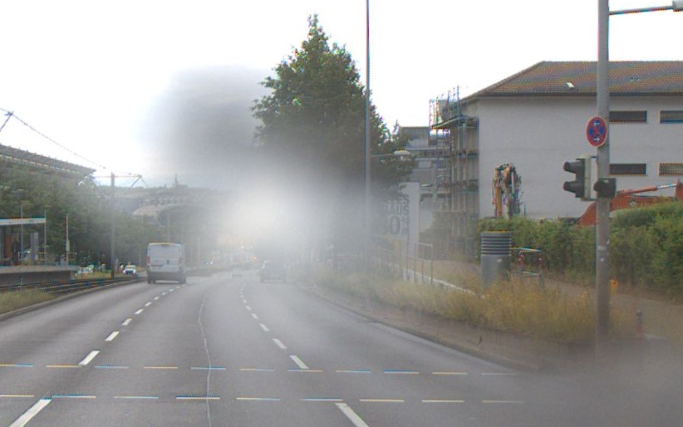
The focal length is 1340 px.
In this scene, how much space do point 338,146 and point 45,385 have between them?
54.1 m

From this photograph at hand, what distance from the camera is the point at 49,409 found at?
1339cm

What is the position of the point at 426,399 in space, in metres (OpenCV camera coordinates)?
(0.95, 1.99, 15.16)

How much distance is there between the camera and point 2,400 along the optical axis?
46.7 ft

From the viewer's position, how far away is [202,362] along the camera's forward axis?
19849 millimetres

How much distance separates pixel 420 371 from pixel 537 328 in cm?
351

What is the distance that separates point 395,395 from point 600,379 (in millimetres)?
3711

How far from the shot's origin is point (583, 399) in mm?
15456

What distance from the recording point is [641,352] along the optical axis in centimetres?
2004

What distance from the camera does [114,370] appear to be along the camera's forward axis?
18076 mm

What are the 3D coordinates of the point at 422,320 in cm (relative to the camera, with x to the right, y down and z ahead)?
(190, 242, 3197)

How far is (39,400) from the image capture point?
569 inches

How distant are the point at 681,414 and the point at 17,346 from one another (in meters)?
12.5

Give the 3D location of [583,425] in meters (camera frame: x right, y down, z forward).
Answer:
(2.28, 1.93, 12.93)

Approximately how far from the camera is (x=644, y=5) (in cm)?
1954

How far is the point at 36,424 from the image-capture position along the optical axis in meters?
12.4

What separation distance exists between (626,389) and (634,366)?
2.43 meters
